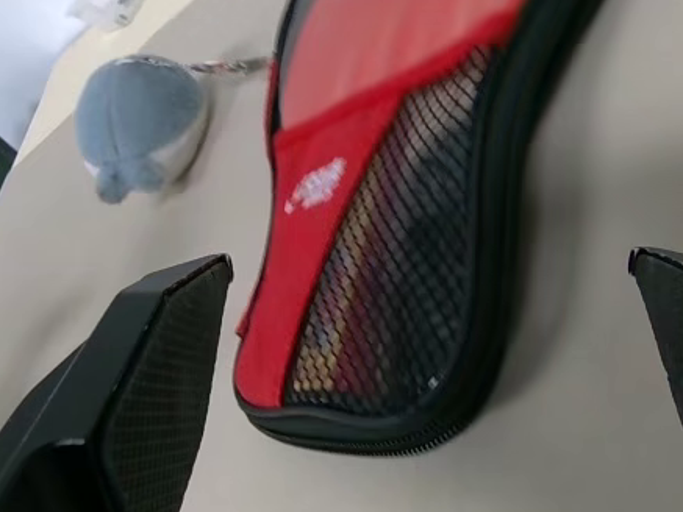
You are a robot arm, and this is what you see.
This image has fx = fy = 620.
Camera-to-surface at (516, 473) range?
6.0 inches.
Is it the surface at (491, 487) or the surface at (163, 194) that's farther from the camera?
The surface at (163, 194).
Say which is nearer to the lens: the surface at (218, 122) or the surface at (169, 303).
The surface at (169, 303).
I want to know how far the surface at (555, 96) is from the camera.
7.3 inches.
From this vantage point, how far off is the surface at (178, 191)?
14.9 inches.
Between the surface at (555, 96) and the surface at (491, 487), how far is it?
4.5 inches.
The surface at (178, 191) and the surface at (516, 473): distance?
11.1 inches.
